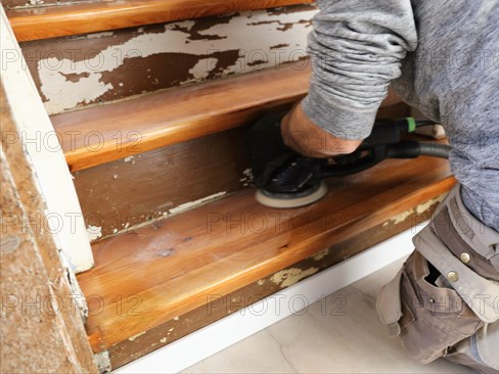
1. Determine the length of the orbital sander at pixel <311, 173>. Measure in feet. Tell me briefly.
Estimated 1.3 ft.
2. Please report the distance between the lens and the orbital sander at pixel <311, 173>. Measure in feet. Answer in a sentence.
Its depth is about 4.8 ft.
